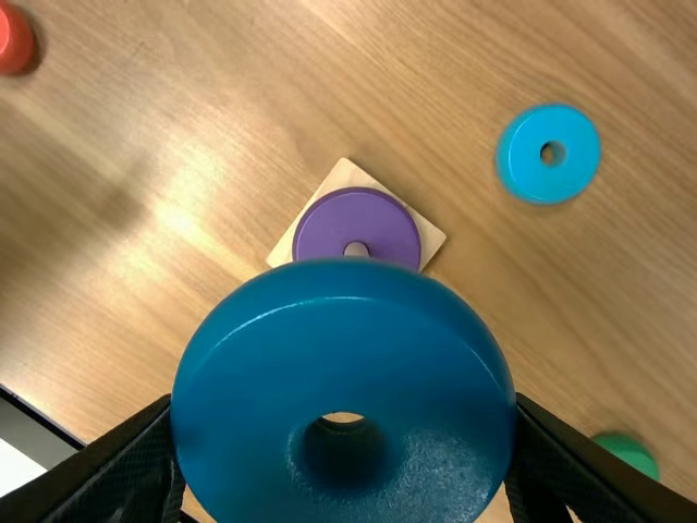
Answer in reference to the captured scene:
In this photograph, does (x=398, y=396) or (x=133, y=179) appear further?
(x=133, y=179)

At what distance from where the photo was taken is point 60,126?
277mm

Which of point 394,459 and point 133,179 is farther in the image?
point 133,179

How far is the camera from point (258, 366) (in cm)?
6.8

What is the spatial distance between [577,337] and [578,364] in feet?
0.07

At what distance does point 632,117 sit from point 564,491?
0.978ft

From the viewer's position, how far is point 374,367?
0.07 m

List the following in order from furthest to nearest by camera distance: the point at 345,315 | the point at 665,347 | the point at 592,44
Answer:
the point at 665,347, the point at 592,44, the point at 345,315

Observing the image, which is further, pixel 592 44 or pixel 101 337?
pixel 101 337

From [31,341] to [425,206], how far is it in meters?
0.30

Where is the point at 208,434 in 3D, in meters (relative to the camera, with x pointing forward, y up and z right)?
(0.072, -0.029, -0.023)

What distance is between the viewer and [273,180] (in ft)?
0.92

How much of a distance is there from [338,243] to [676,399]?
277 millimetres

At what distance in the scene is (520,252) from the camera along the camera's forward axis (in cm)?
28.9

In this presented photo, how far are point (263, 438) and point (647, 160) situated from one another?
12.35 inches

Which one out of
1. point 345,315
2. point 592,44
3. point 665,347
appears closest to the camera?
point 345,315

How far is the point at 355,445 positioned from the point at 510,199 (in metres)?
0.24

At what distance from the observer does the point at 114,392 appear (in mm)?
308

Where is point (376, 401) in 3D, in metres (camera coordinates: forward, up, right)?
(0.069, -0.023, 0.006)

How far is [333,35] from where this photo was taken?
10.47 inches

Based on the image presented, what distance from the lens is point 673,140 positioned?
27.5 cm

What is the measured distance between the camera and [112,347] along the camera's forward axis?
30.2 cm

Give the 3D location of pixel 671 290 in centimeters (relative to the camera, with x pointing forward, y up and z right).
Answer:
(29.2, -1.9, 23.0)
